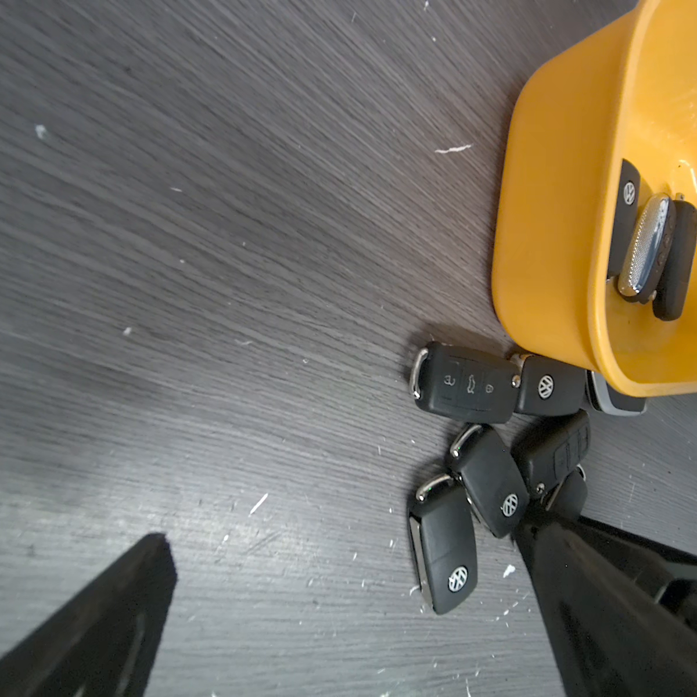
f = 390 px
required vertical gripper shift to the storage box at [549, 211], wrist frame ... up by 6 centimeters
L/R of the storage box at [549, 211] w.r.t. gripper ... right
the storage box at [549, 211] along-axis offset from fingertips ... 11 centimeters
